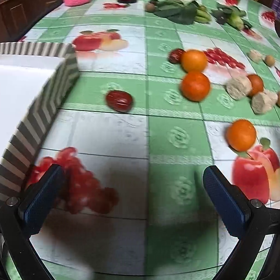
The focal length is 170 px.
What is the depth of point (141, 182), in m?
0.125
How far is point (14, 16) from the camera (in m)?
0.889
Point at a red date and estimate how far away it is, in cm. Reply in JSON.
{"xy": [119, 101], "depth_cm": 15.4}
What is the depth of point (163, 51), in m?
0.231
